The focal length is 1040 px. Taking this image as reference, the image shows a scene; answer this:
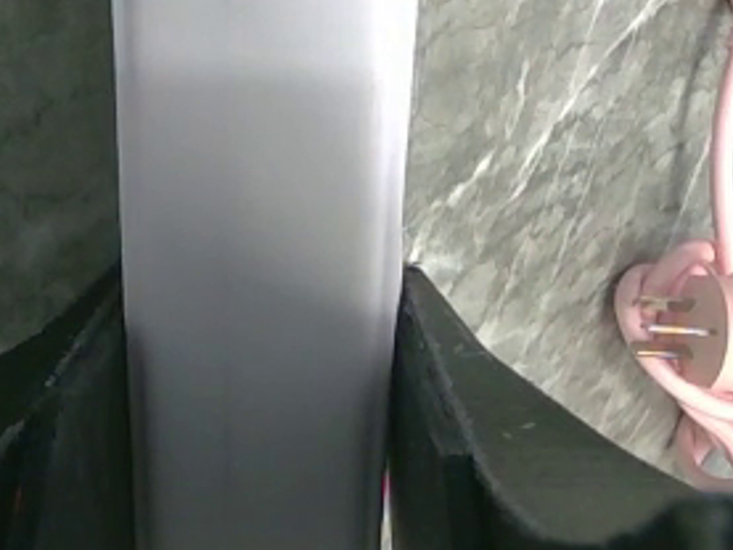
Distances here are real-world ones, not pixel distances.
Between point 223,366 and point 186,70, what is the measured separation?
33 millimetres

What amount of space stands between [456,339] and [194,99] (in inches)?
1.51

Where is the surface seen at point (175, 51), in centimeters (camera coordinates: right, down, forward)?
(-1.8, -2.1, 9.6)

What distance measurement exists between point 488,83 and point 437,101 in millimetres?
19

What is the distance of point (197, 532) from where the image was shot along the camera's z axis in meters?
0.122

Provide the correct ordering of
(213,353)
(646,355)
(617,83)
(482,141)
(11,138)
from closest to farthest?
(213,353)
(11,138)
(482,141)
(617,83)
(646,355)

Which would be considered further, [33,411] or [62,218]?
[62,218]

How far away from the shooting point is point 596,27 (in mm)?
272

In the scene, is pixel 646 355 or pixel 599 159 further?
pixel 646 355

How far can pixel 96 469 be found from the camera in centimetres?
10.3

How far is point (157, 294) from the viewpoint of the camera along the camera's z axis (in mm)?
109

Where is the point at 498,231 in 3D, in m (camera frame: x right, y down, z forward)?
(0.034, -0.012, 0.269)

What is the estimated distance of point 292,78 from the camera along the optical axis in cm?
9.7

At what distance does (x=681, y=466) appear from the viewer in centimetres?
44.5

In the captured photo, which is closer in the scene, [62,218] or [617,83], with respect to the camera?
[62,218]

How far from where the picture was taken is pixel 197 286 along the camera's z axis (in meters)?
0.108

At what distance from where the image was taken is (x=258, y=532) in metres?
0.122

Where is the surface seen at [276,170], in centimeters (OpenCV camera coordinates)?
(-0.9, -1.0, 10.2)

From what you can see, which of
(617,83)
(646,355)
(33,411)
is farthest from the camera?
(646,355)

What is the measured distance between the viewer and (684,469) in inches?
17.57

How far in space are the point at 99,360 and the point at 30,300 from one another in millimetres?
65
